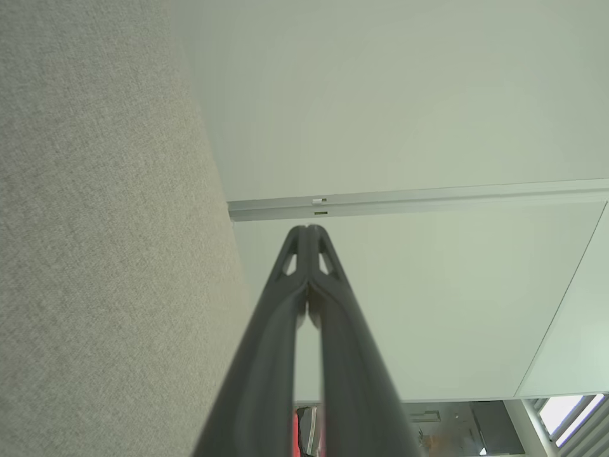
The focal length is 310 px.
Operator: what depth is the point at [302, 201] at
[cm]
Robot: 76.8
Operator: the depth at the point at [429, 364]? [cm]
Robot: 103.1
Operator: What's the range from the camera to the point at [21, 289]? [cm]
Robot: 13.3
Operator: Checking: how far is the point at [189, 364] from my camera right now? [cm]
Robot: 27.7
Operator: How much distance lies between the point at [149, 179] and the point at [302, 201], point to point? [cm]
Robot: 54.7
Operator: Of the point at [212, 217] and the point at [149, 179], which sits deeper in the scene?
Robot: point at [212, 217]
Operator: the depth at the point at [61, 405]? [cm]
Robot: 15.1
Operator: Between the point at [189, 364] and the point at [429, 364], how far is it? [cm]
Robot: 96.8
